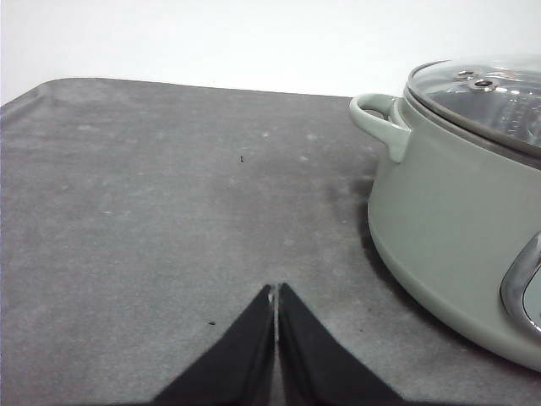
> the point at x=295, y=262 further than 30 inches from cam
No.
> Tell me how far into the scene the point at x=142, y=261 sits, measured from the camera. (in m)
Estimated at 0.30 metres.
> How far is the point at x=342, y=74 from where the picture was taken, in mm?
That's 715 millimetres.
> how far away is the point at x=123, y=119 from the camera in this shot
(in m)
0.55 metres, roughly.
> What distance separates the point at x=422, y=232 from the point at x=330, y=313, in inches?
It comes to 3 inches.
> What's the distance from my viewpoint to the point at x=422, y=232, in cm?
Approximately 24 centimetres.
